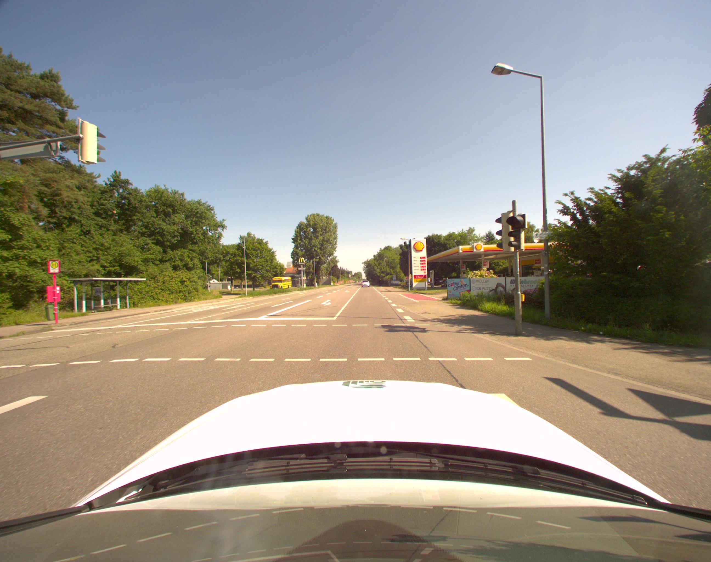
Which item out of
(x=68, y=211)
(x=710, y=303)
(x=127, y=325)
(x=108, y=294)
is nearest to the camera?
(x=710, y=303)

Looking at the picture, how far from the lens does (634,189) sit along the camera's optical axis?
7980 millimetres

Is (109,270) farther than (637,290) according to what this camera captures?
Yes

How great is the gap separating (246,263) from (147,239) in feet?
43.7

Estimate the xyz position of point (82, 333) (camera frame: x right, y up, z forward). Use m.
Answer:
(-10.67, -2.03, 10.21)

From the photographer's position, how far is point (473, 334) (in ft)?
24.2

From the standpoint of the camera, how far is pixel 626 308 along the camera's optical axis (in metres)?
7.63

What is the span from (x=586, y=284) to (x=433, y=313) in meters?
5.43

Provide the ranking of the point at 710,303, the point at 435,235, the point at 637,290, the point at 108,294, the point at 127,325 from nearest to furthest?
1. the point at 710,303
2. the point at 637,290
3. the point at 127,325
4. the point at 108,294
5. the point at 435,235

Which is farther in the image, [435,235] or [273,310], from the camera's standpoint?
[435,235]

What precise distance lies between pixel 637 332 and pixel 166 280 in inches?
1277

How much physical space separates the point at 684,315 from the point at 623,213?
9.67ft

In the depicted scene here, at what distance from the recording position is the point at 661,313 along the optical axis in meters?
7.04

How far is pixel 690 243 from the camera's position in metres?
6.41

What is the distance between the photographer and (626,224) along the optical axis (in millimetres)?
7376

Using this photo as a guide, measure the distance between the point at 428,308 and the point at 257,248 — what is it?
3479cm

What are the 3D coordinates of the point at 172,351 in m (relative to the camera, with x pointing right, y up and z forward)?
(-4.17, -1.59, 5.92)

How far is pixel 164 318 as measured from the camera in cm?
1351

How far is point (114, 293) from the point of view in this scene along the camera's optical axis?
896 inches

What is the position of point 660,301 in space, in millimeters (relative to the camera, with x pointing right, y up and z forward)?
(7992, -594, 7085)

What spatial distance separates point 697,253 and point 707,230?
5.28 feet

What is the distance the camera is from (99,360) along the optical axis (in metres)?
5.41

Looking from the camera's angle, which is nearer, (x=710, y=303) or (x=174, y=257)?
(x=710, y=303)
